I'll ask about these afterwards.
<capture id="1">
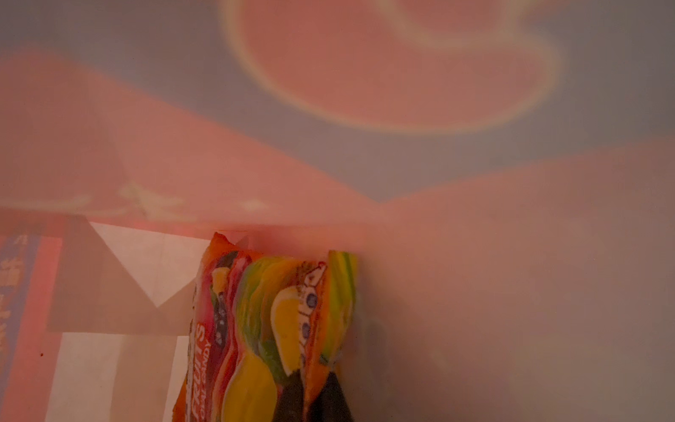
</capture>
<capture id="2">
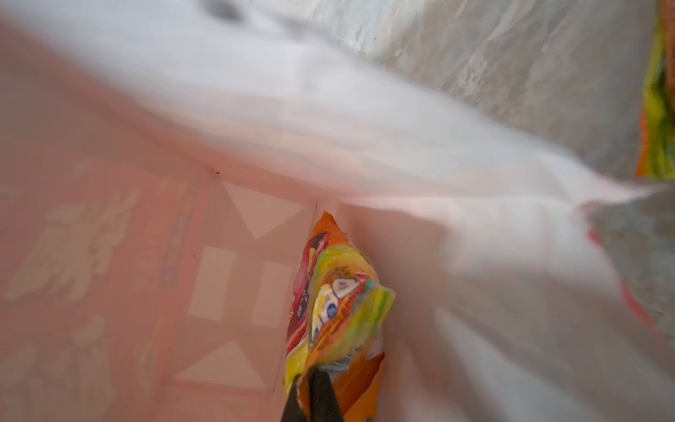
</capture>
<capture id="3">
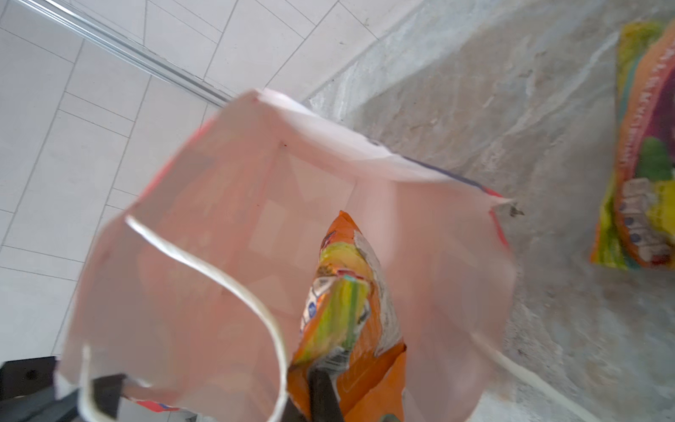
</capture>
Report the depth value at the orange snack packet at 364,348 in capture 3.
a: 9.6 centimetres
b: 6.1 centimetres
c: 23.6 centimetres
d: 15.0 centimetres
a
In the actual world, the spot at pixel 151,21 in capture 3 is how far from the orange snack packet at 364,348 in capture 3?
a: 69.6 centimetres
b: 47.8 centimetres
a
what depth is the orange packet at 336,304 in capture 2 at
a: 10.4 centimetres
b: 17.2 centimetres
a
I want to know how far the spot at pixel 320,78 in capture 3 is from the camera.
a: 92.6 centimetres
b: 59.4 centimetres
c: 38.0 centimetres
b
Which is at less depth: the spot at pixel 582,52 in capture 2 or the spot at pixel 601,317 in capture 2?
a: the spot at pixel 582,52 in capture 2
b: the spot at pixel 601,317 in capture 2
b
